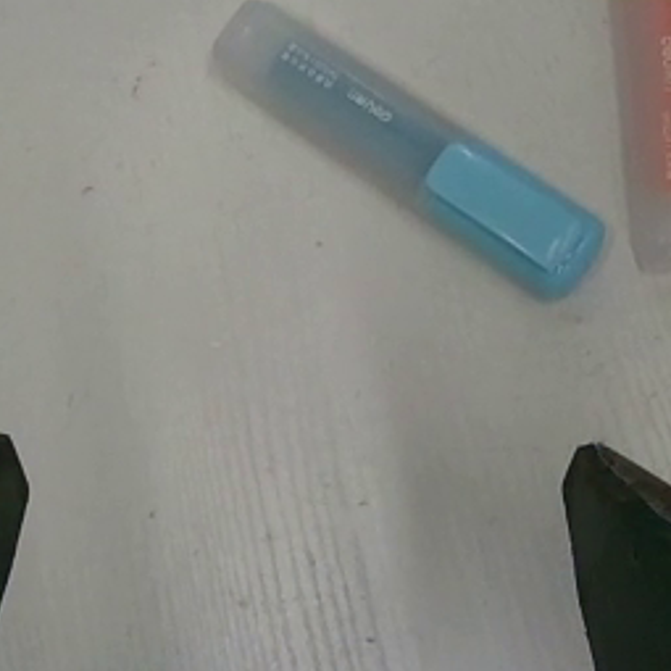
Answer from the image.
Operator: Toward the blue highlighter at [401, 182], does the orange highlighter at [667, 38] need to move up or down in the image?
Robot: down
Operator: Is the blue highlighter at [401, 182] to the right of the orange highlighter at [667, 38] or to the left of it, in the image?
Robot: left
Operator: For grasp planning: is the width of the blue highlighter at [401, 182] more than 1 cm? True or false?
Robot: True
